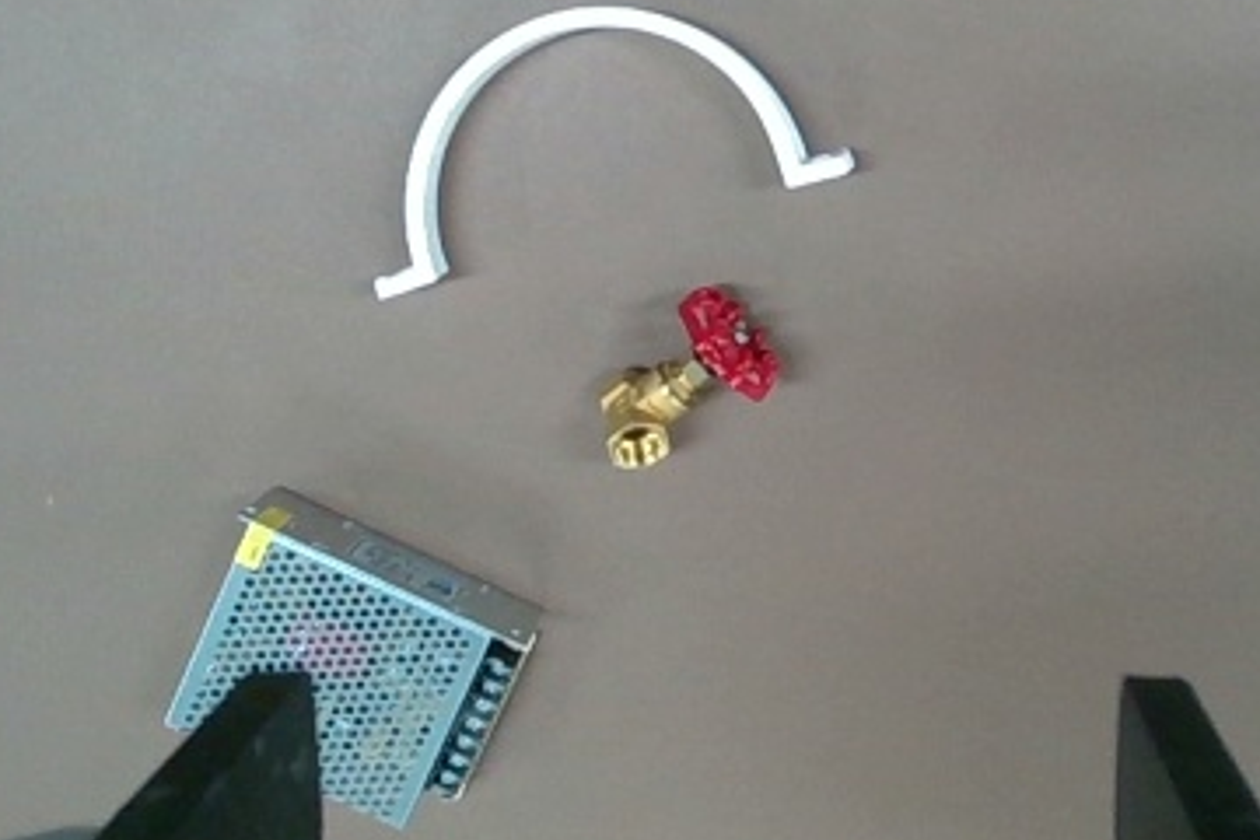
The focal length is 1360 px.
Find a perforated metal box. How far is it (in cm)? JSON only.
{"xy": [414, 645], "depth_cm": 56.3}
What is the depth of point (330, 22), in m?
0.560
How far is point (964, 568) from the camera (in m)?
0.587
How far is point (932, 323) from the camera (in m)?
0.573
